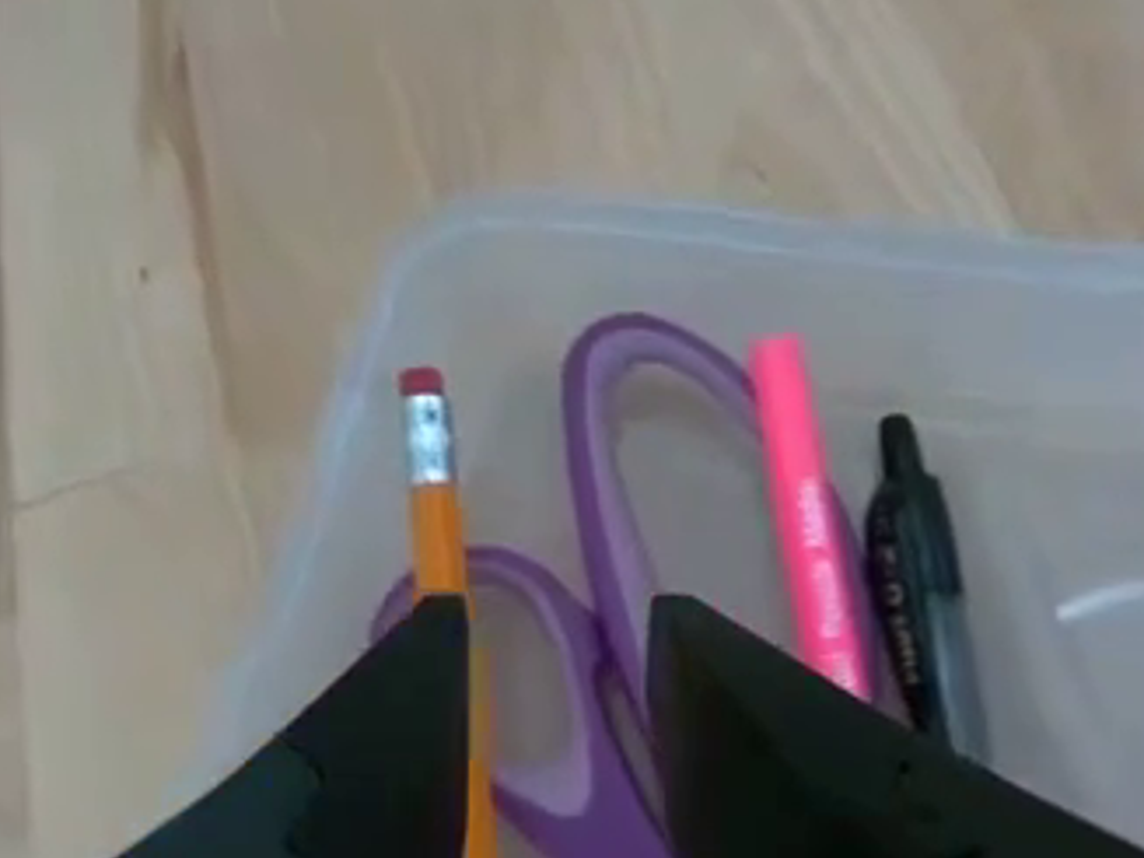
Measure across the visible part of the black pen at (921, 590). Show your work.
Real span ≈ 1.2 cm
Edge pixels: (876, 598), (958, 585)
Apparent span = √((958 − 876)² + (598 − 585)²) = 83 px
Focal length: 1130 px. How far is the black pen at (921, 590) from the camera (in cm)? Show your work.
Distance = focal length × real span ÷ apparent span = 1130 × 1.2 ÷ 83 = 16.3 cm
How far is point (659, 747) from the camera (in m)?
0.100
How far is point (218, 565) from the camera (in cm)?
20.2
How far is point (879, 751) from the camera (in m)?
0.072
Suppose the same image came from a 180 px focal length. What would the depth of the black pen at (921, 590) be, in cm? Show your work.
Distance = focal length × real span ÷ apparent span = 180 × 1.2 ÷ 83 = 2.6 cm
